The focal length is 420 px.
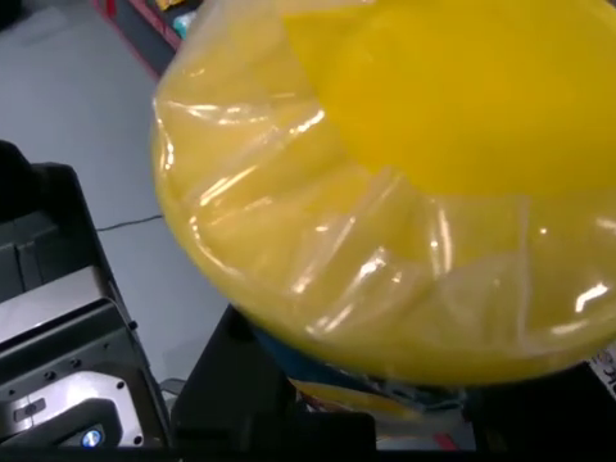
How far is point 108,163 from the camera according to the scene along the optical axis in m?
1.714

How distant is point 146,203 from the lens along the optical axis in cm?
157.3

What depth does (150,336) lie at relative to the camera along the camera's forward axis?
1330mm

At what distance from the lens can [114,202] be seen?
1.602 meters

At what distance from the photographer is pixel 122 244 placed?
1524mm

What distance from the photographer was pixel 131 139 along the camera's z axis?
1.761 meters

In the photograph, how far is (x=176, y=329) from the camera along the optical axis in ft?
4.350

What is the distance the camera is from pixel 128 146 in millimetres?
1740

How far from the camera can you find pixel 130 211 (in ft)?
5.143
